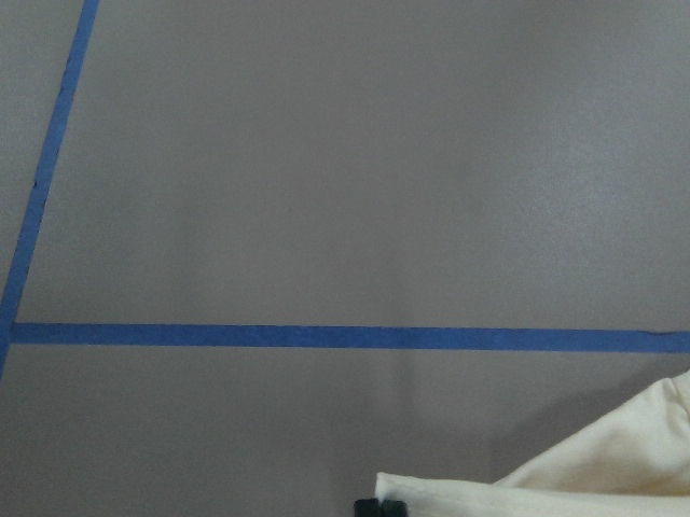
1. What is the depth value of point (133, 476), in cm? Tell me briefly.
Seen from the camera, point (133, 476) lies at a depth of 21.5 centimeters.
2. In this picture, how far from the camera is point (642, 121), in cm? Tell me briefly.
The estimated depth of point (642, 121) from the camera is 26.4 centimeters.
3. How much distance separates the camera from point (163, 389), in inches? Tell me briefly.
The depth of point (163, 389) is 9.0 inches.
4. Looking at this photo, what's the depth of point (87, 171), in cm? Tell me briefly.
From the viewpoint of this photo, point (87, 171) is 27.2 centimeters away.
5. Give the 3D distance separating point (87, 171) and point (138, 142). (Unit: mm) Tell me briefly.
In the real scene, point (87, 171) and point (138, 142) are separated by 31 millimeters, point to point.
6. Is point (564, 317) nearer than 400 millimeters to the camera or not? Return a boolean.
true
